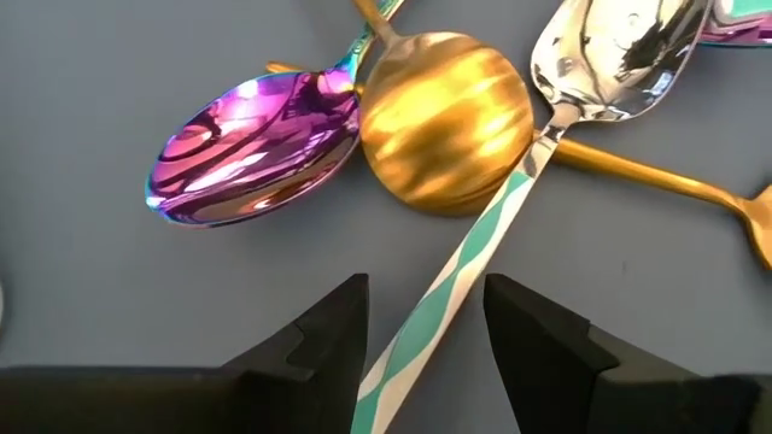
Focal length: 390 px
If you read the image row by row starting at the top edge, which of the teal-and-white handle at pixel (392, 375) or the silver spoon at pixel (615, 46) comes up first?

The silver spoon.

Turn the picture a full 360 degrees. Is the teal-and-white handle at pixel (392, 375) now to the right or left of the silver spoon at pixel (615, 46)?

Left.

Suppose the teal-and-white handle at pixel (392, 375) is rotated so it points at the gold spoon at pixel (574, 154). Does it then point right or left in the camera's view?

Right.

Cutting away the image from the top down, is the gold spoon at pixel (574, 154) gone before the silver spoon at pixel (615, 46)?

No.

